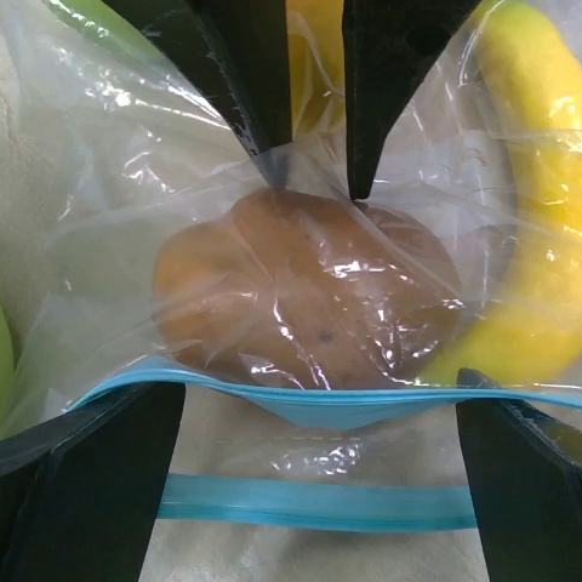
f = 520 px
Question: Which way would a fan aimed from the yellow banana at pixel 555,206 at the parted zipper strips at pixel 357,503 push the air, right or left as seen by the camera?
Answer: Left.

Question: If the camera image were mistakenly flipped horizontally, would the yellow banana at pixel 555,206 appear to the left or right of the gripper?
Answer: Left.

